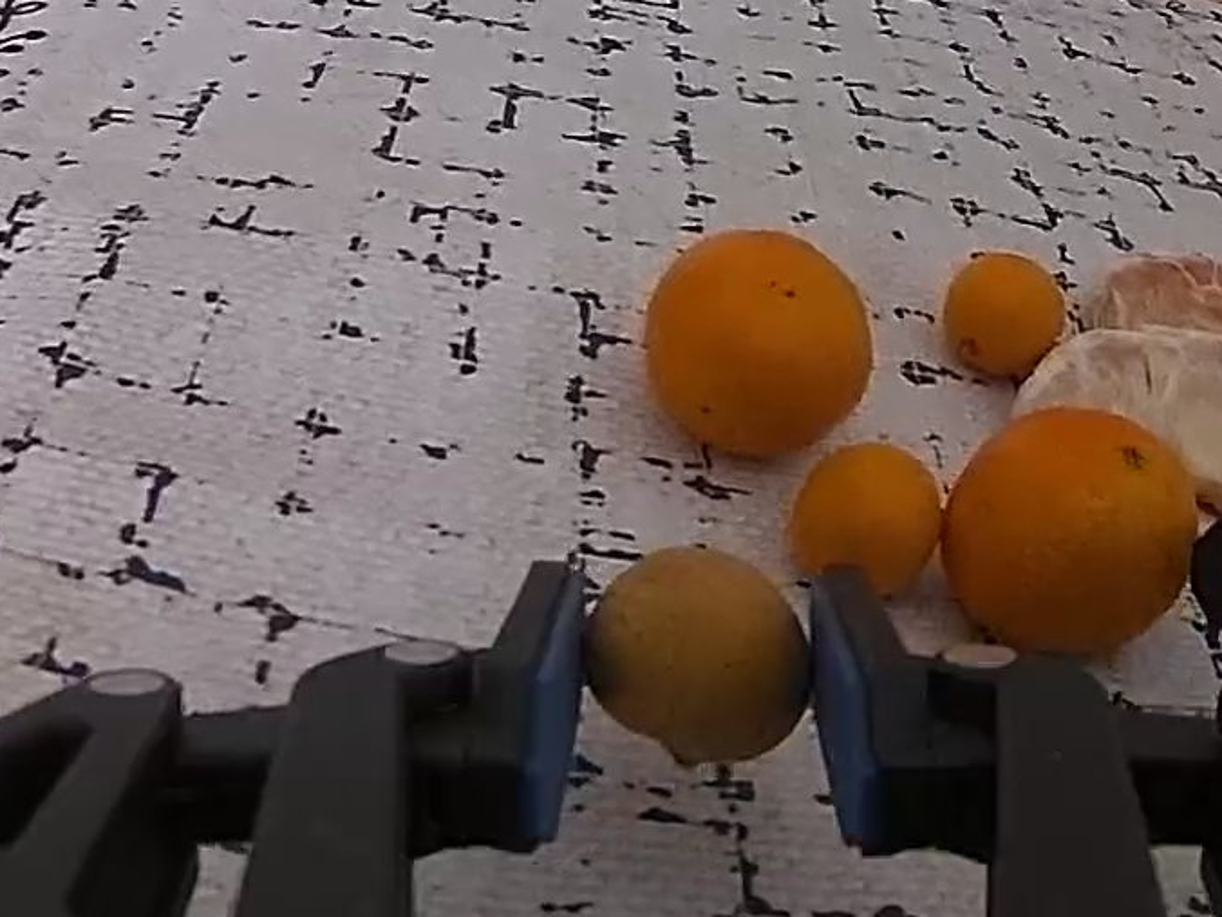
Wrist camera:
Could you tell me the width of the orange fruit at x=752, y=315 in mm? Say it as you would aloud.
Thirty-eight millimetres.

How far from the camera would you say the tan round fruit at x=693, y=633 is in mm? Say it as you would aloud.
One hundred thirty-five millimetres.

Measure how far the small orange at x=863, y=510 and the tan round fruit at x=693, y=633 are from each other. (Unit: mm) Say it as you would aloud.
Seventy-two millimetres.

